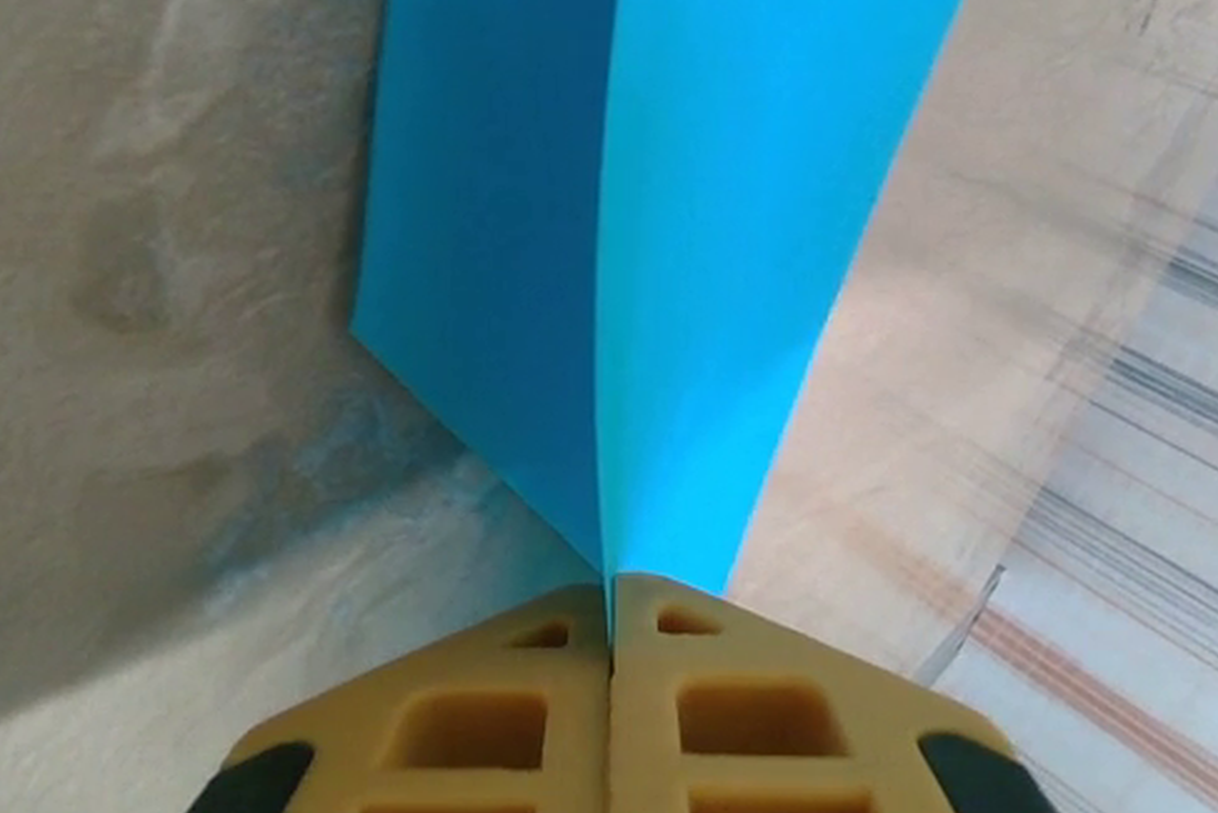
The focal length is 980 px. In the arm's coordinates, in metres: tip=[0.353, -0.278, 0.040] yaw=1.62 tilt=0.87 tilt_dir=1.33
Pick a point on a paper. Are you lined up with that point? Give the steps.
Paper: pixel (759, 46)
Where the gripper would land, going straight down: (445, 491)
Gap right in the image ~ 0.046 m
Gap up in the image ~ 0.038 m
Image right, in the arm's axes = (cos(yaw), sin(yaw)) = (cos(1.62), sin(1.62)) = (-0.049, 0.999)
Image up, in the arm's axes = (-sin(yaw), cos(yaw)) = (-0.999, -0.049)
Move = gap right * image right + gap up * image up = 0.046 * (-0.049, 0.999) + 0.038 * (-0.999, -0.049) = (-0.040, 0.044) m
Target = tip + move = (0.353, -0.278) + (-0.040, 0.044) = (0.313, -0.234) m
Length of the move = sqrt((-0.040)**2 + 0.044**2) = 0.059 m
Lined up (within 0.02 m)? 0.059 >= 0.02, so no
